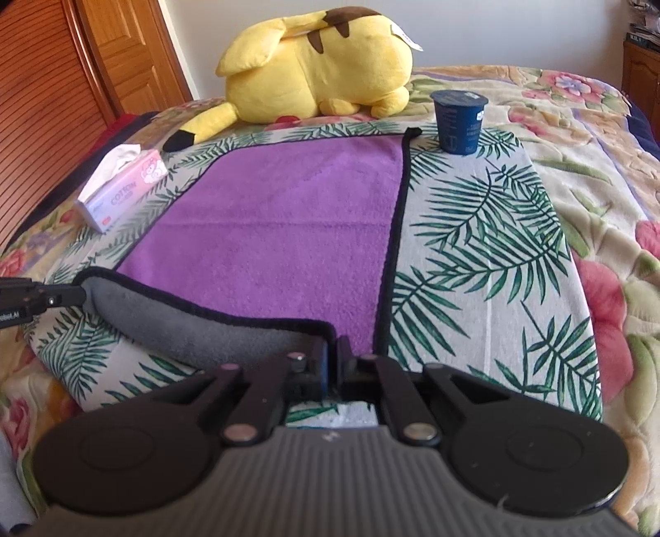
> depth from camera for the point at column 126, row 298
215 mm
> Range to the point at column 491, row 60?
1048 mm
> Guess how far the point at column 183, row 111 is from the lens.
778 mm
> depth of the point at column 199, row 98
1633 mm
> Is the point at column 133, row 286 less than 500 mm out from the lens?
yes
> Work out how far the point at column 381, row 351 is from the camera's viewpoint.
174 mm
